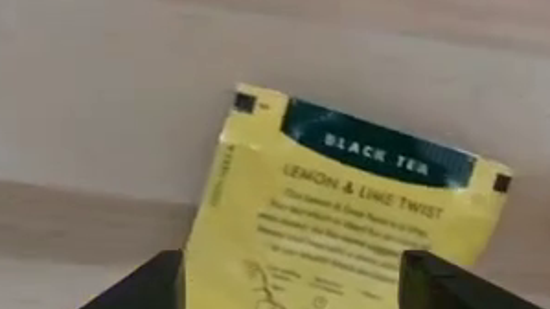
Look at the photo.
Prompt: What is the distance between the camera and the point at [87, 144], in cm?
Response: About 13.0 centimeters from the camera.

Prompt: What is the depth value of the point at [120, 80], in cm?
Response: 12.6 centimeters.

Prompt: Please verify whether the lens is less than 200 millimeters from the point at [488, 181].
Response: Yes.

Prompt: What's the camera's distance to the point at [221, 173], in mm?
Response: About 128 millimeters.

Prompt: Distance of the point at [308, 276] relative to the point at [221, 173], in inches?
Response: ~1.2 inches

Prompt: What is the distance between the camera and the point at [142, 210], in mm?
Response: The depth is 135 millimeters.

